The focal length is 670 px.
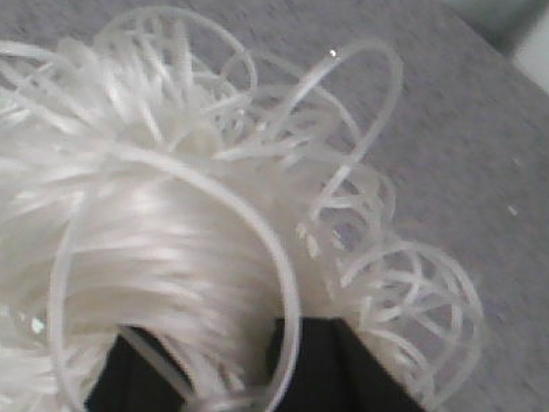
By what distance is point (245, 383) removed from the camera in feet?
0.340

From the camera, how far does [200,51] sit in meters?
0.442

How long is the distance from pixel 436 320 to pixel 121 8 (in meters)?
0.280

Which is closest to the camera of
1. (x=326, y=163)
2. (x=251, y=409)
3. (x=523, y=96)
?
(x=251, y=409)

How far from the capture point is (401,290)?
1.299 ft

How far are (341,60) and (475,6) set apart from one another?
12.6cm

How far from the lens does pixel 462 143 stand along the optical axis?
18.02 inches

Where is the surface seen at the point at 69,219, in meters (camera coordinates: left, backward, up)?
(0.038, -0.121, -0.003)

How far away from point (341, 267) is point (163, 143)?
0.194 feet

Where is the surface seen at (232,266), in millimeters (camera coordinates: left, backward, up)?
(7, -115, -10)

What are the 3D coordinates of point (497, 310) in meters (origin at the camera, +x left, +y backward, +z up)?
(-0.129, -0.409, -0.060)

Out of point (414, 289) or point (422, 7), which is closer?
point (414, 289)

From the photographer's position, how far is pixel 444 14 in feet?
1.660

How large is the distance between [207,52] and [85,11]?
0.277ft

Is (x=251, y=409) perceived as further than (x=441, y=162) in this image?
No

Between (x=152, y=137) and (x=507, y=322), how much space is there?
1.076 feet

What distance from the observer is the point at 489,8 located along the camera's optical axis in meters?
0.518

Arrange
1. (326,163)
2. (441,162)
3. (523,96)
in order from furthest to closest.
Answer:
1. (523,96)
2. (441,162)
3. (326,163)

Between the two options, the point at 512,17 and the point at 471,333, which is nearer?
the point at 471,333

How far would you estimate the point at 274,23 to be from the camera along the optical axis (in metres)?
0.466

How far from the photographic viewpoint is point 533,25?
1.671ft

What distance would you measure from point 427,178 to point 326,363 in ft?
1.166

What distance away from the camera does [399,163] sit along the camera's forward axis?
17.29 inches
